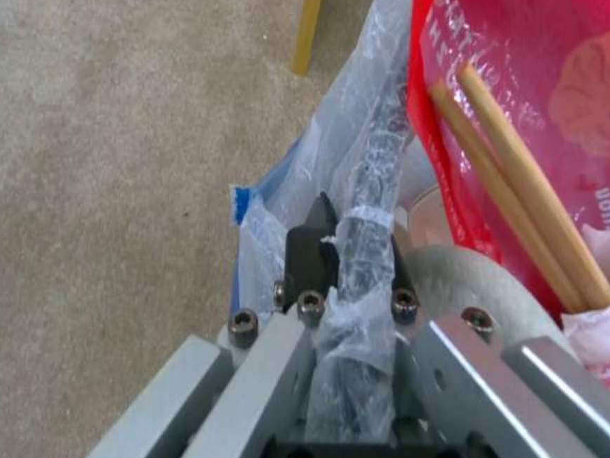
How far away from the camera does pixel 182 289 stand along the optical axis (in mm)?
403

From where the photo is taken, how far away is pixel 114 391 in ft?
1.158

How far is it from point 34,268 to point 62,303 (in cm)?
4.8

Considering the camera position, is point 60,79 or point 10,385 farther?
point 60,79

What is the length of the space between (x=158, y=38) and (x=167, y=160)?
0.616ft

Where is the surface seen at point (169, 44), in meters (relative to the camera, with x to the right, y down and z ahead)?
(-0.219, -0.223, 0.547)

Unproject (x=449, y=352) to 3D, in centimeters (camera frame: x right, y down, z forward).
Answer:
(3.2, 2.1, 7.7)

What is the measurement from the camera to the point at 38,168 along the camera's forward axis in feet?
1.395

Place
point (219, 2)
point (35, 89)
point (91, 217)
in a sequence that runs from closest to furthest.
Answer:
point (91, 217)
point (35, 89)
point (219, 2)

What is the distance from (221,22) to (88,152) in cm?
27.7

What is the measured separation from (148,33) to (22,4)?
0.620 feet

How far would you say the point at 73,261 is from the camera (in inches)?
15.41

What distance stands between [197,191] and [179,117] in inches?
3.97

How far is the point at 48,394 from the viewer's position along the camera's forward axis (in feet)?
1.118

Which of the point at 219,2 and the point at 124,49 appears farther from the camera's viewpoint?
the point at 219,2

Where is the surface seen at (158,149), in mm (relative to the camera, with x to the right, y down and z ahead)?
(-201, -81, 468)

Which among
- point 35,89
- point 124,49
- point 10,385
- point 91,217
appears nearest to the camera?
point 10,385

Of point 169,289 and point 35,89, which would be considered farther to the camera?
point 35,89

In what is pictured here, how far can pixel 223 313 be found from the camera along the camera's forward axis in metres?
0.400

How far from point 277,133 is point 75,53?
12.42 inches

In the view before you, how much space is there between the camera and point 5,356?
34.5cm

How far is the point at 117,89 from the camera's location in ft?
1.624

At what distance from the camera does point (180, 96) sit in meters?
0.511
